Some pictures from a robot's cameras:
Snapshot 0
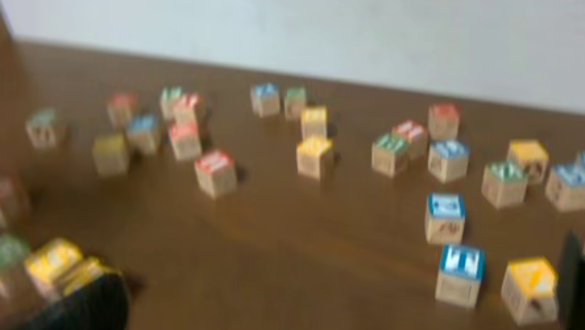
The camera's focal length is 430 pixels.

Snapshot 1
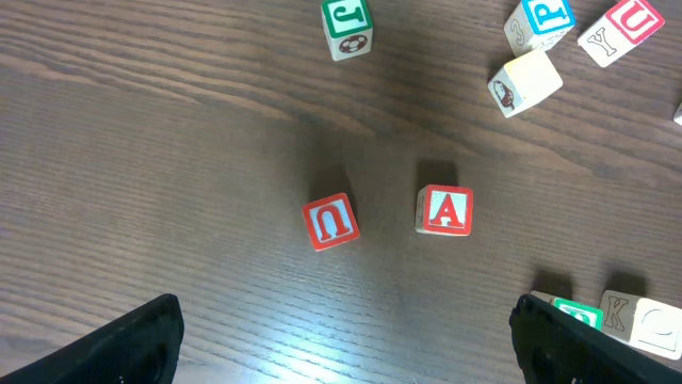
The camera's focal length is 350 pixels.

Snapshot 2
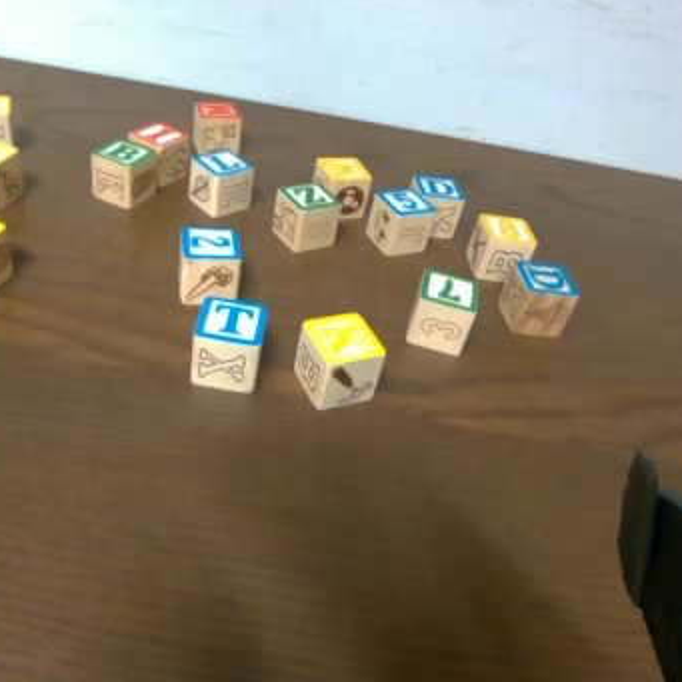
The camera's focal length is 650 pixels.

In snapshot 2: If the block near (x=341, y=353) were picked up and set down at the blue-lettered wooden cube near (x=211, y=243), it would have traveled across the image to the left.
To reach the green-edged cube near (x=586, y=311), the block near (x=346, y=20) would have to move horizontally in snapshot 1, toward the right.
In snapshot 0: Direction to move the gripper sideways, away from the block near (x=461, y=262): left.
